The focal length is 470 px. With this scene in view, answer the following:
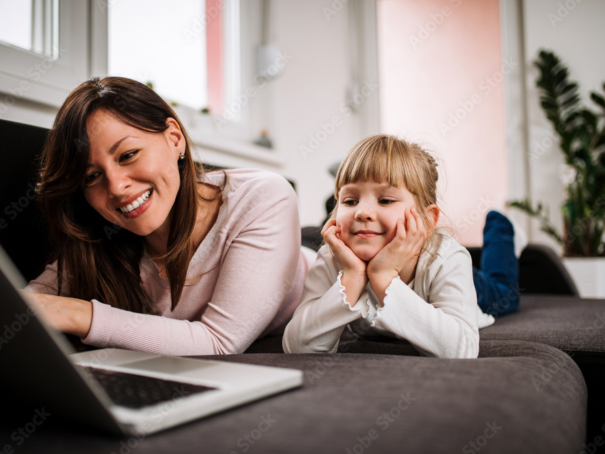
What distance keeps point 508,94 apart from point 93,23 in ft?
9.66

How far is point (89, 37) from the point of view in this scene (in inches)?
60.4

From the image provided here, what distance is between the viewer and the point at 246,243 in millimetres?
942

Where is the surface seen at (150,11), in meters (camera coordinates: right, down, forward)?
(-0.65, -0.92, 2.02)

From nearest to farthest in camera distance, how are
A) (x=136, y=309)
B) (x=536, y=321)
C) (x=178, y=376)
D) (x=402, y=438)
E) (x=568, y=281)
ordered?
(x=402, y=438), (x=178, y=376), (x=136, y=309), (x=536, y=321), (x=568, y=281)

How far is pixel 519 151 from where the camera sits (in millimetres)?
3444

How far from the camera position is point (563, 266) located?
1906 millimetres

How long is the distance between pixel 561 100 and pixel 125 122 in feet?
11.1

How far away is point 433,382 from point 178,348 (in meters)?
0.49

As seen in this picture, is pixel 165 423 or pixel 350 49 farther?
pixel 350 49

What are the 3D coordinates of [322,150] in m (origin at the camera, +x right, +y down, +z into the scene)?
(0.14, -0.52, 3.21)

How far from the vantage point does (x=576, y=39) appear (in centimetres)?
337

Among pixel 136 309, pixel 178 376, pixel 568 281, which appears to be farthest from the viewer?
pixel 568 281

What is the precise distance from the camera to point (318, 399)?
44 cm

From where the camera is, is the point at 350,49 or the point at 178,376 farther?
the point at 350,49

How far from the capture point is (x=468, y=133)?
3.59 meters

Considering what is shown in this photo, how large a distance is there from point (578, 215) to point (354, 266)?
278 cm

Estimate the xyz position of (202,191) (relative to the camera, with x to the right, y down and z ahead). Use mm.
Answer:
(-227, -80, 1063)

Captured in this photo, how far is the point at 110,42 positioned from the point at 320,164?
1675 millimetres

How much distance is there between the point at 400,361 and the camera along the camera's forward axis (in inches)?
23.6

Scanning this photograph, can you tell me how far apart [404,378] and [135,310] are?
0.68 meters

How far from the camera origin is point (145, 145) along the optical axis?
89 centimetres
